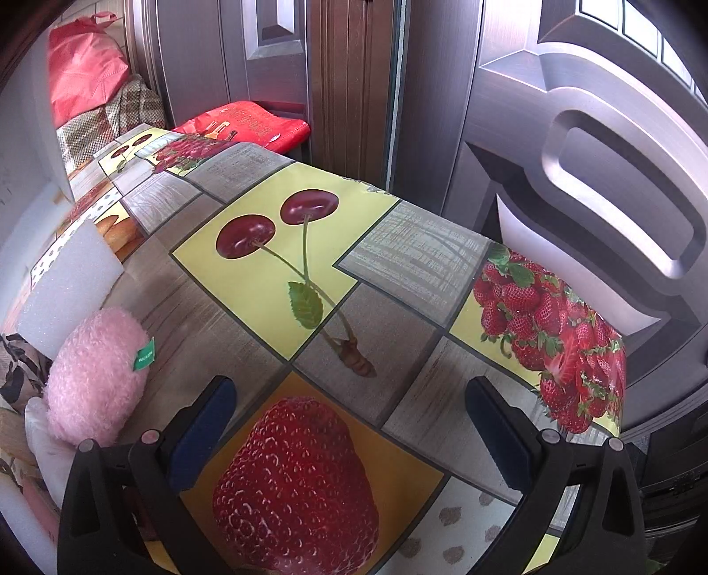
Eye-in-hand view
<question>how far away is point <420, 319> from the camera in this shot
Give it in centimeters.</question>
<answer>12.7 cm</answer>
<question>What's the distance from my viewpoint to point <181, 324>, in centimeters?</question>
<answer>12.6 cm</answer>
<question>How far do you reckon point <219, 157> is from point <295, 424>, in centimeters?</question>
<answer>24.8 cm</answer>
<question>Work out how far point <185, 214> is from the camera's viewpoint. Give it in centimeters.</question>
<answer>17.7 cm</answer>
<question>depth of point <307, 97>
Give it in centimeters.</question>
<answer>43.0 cm</answer>
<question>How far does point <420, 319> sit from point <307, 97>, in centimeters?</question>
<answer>52.8 cm</answer>
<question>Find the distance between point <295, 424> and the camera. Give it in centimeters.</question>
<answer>10.1 cm</answer>
